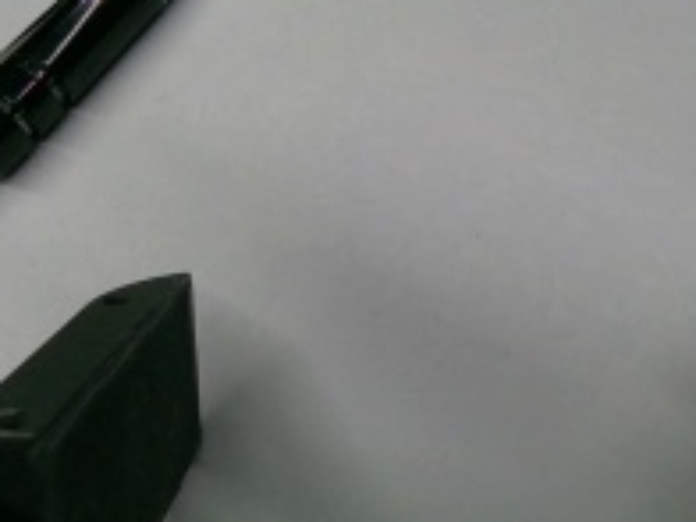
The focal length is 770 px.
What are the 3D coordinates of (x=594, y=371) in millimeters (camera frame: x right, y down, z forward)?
(34, 15, 105)

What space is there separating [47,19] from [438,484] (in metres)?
0.098

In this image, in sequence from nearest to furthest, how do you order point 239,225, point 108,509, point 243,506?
point 108,509
point 243,506
point 239,225

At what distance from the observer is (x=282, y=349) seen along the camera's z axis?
110 millimetres

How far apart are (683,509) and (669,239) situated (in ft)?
0.132

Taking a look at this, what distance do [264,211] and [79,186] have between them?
0.100ft

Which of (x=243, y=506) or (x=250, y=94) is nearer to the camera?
(x=243, y=506)

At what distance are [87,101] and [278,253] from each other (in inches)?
1.81

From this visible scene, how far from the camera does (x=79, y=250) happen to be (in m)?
0.120

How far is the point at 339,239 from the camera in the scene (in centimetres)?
11.8

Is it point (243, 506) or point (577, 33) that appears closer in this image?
point (243, 506)

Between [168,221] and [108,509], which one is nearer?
[108,509]

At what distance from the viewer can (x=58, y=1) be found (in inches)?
5.27

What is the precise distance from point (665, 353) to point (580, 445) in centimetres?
1.9

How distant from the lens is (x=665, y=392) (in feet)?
0.337

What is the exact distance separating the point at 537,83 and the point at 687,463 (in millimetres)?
67

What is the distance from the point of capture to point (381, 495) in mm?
99

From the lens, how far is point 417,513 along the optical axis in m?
0.098

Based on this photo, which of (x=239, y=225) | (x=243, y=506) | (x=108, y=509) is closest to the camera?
(x=108, y=509)

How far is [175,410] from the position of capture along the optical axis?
0.082m

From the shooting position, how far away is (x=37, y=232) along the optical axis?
0.122m

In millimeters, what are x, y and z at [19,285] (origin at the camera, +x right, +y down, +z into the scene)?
(-48, 4, 118)

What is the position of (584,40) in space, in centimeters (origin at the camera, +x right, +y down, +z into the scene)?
(4.2, -3.9, 13.5)
